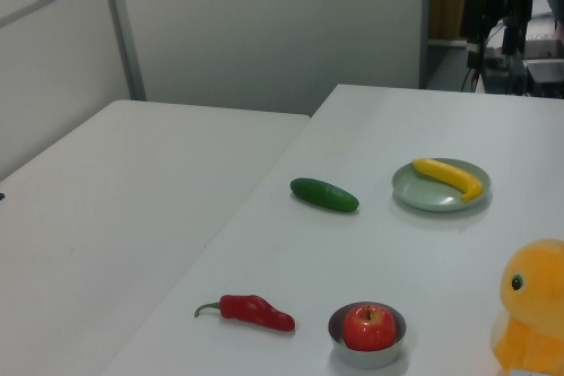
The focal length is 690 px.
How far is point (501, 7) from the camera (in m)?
0.96
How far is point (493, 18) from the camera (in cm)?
95.7
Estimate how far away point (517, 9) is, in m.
0.99
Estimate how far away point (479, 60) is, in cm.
98.3
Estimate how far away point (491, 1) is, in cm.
94.7
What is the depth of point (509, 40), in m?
1.04
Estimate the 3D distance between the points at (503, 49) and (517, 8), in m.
0.07
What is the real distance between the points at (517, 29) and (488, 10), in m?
0.10
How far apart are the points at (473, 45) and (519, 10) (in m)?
0.10
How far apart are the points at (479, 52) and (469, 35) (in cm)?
3.7
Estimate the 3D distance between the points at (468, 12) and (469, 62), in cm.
7.2
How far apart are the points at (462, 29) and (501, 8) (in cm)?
6.1
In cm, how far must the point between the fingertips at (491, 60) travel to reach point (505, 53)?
4.3
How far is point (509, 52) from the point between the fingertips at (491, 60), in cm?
4.3
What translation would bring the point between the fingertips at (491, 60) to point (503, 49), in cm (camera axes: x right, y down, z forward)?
2.6, -2.5, 2.5
